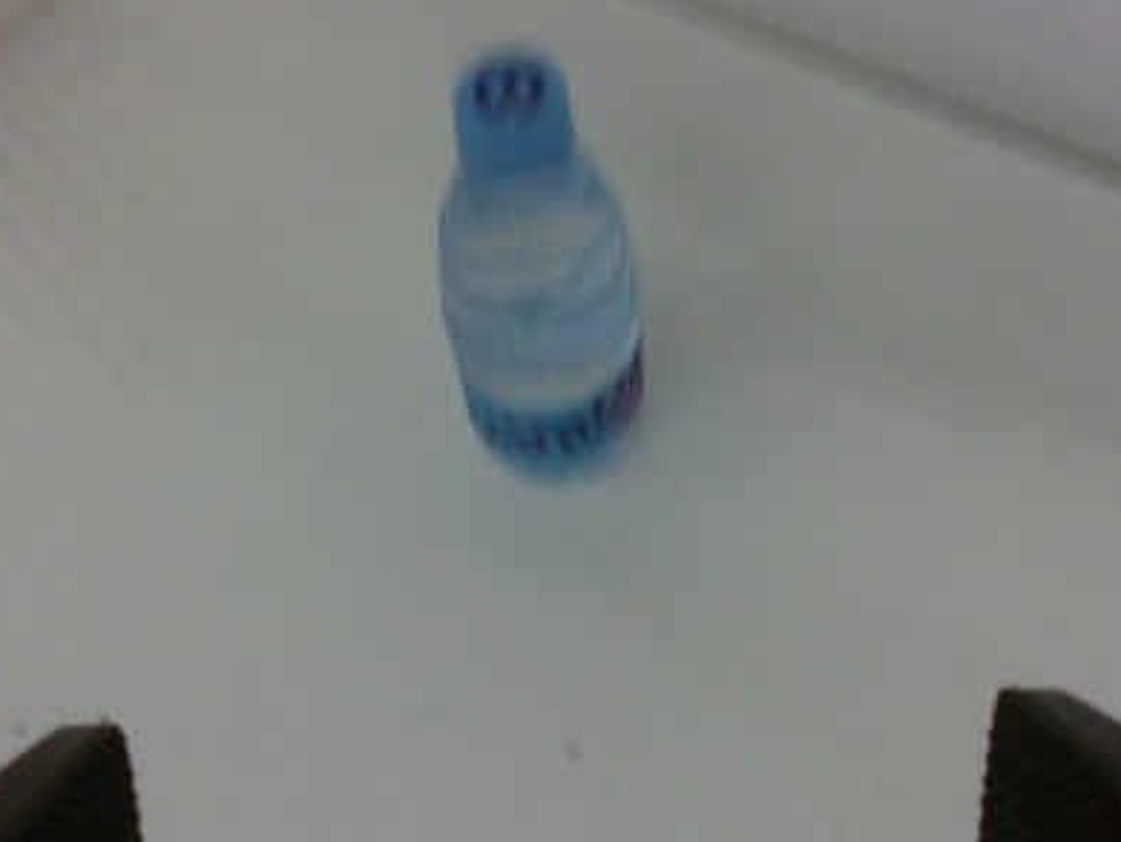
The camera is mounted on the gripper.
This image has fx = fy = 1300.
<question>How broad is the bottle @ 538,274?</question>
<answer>6.2 cm</answer>
